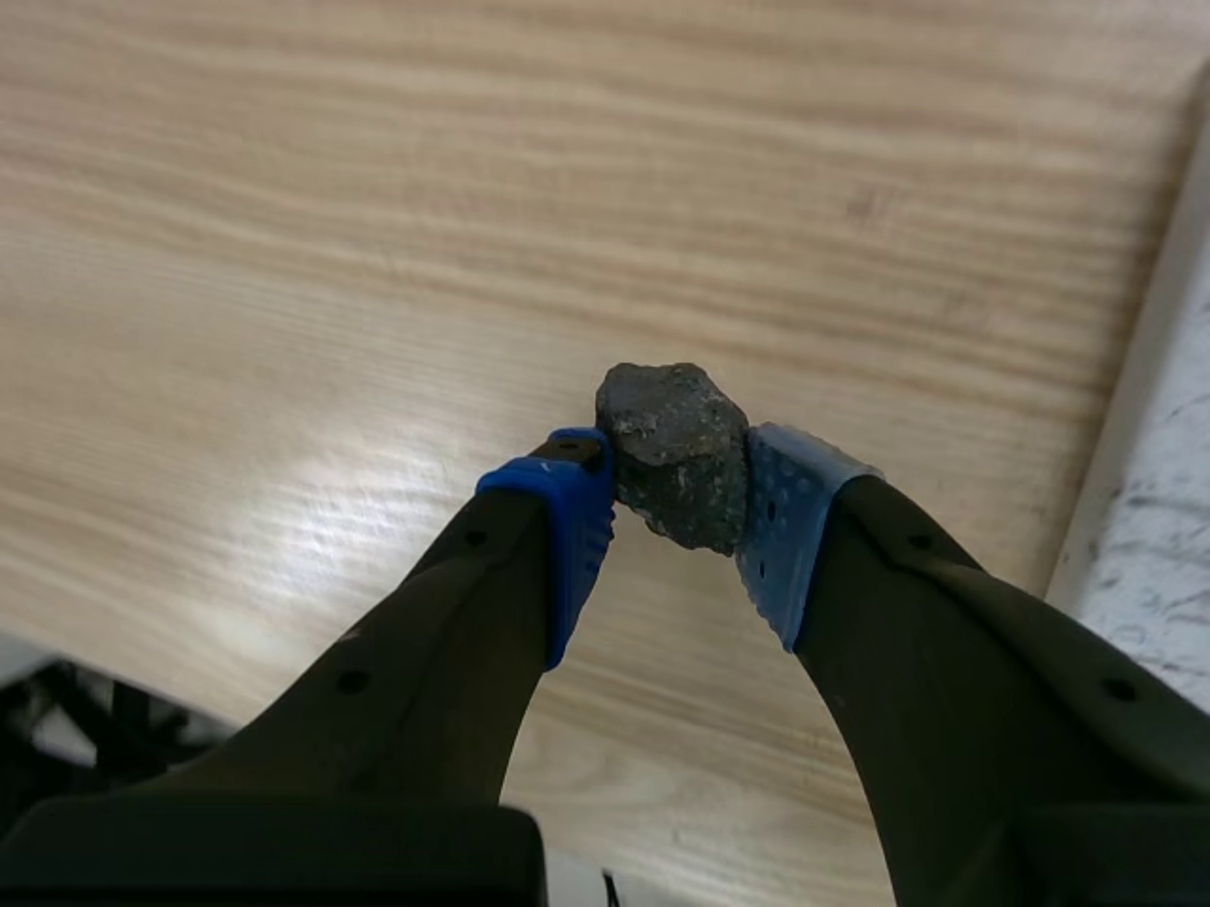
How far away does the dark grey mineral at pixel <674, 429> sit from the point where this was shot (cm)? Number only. 12.1
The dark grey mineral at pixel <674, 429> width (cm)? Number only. 2.2
